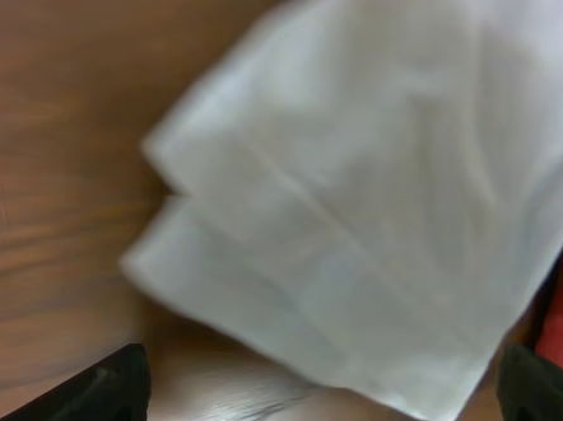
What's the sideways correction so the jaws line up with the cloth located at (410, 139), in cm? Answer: Right by 2.4 centimeters
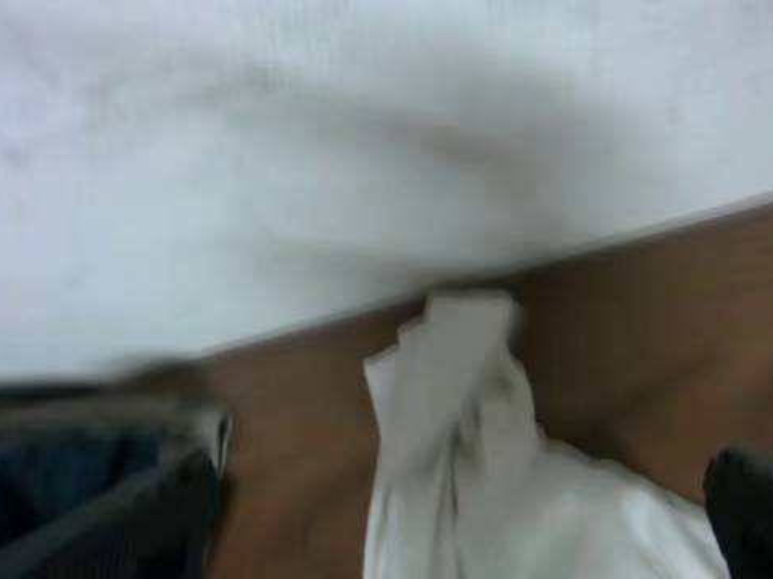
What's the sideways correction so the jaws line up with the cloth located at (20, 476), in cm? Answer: Left by 15.4 centimeters
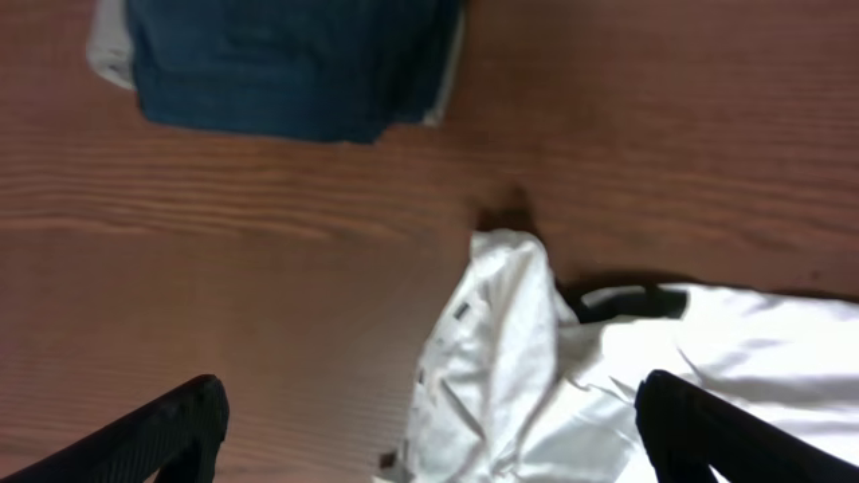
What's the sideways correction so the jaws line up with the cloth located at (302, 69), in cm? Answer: Left by 8.8 centimeters
